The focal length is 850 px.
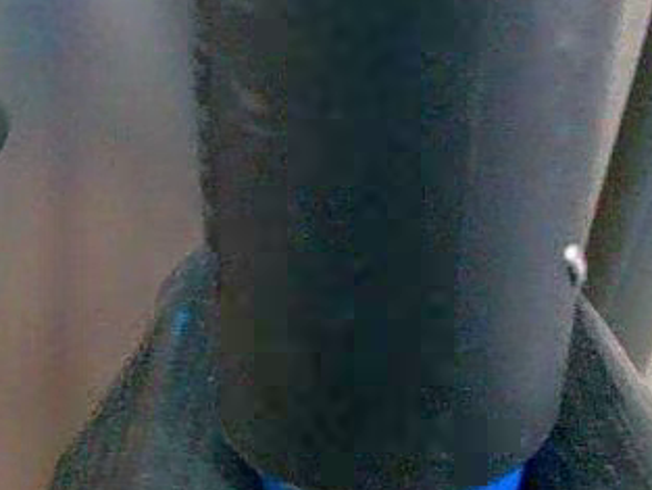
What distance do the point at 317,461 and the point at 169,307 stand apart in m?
0.023

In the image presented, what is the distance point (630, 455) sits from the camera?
65 mm

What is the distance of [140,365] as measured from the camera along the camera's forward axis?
71 mm

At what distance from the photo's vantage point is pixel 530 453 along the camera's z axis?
0.064m

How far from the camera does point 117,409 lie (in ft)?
0.222

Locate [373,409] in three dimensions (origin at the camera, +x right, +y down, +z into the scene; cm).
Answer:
(0.3, 1.1, 5.7)

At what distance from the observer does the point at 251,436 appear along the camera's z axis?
0.202 feet

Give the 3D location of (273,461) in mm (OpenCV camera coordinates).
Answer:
(-4, 15, 61)

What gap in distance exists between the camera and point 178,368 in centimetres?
6.9

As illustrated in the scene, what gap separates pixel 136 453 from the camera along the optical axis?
62mm

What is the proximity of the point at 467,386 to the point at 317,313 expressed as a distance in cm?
1.1

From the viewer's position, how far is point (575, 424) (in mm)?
68

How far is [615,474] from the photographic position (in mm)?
64

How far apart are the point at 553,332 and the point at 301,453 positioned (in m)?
0.020

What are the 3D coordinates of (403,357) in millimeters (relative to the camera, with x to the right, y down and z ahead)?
(5, 7, 56)
